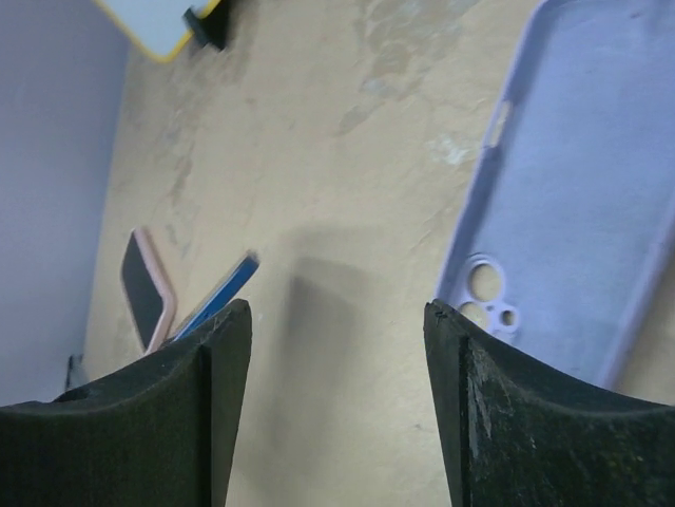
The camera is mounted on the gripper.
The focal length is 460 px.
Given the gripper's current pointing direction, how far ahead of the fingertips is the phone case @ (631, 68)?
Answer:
Approximately 2.6 in
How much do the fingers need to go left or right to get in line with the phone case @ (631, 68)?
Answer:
4.0 in right
